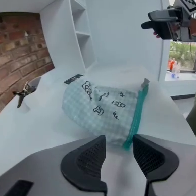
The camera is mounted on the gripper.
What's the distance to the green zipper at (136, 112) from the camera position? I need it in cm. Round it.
13 cm.
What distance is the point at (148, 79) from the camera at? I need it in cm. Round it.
24 cm.
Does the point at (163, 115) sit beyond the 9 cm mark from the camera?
Yes.
